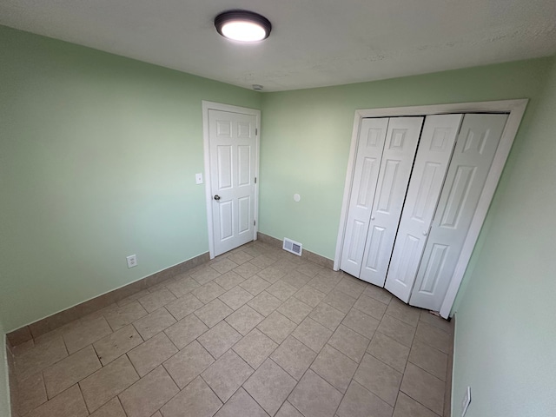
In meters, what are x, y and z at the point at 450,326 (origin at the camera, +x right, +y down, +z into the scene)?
(1.69, 1.15, 2.11)

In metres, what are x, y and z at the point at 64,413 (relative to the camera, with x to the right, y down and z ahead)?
(-1.31, 1.26, 1.32)

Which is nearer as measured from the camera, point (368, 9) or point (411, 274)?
point (368, 9)

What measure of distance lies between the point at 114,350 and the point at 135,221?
3.70 feet

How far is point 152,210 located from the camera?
7.63ft

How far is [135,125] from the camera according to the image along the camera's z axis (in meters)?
2.02

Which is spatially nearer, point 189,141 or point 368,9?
point 368,9

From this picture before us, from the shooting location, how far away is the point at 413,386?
5.21 ft

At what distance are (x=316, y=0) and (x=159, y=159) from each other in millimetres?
1964

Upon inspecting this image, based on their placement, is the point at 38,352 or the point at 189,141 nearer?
the point at 38,352

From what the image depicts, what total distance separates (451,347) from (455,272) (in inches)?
25.7

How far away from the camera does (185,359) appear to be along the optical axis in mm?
1692

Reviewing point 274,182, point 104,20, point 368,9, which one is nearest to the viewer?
point 368,9

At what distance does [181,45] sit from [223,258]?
247 centimetres

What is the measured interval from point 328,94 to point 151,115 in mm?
1915

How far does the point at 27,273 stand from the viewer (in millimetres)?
1693

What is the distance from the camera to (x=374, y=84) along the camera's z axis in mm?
2193

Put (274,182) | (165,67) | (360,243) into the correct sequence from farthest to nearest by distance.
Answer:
1. (274,182)
2. (360,243)
3. (165,67)

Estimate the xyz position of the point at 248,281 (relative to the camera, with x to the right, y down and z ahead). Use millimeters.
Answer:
(-360, 896, 2664)

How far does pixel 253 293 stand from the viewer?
2.46m

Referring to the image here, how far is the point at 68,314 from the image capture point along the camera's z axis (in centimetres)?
194

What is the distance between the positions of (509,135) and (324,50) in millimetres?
1554

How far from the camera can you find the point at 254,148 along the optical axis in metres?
3.22
